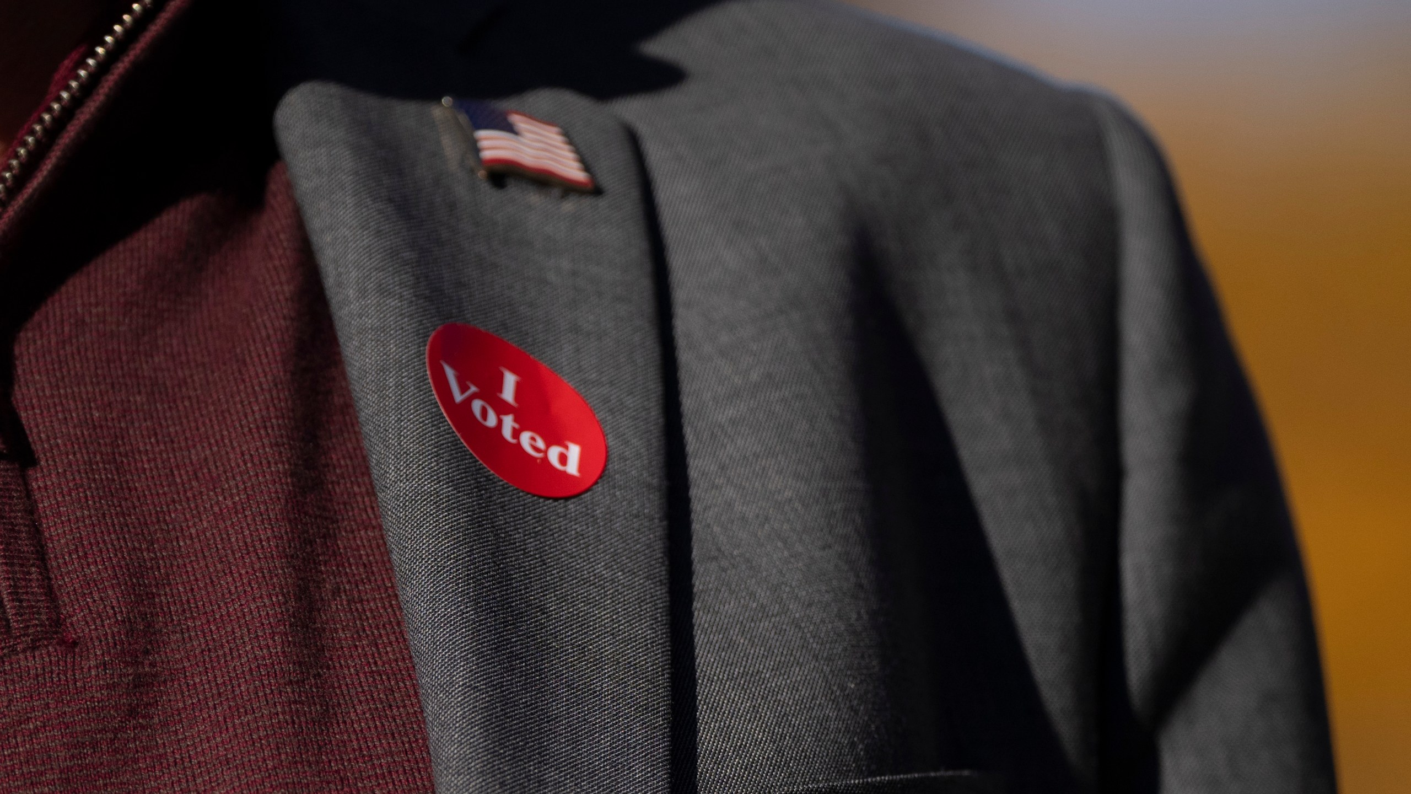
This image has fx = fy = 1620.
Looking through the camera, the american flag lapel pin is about 9.5 inches away.
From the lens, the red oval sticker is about 8.6 inches away.
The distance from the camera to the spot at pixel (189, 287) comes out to 9.3 inches.
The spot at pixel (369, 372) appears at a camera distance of 8.4 inches.
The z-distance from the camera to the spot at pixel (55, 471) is 8.4 inches.
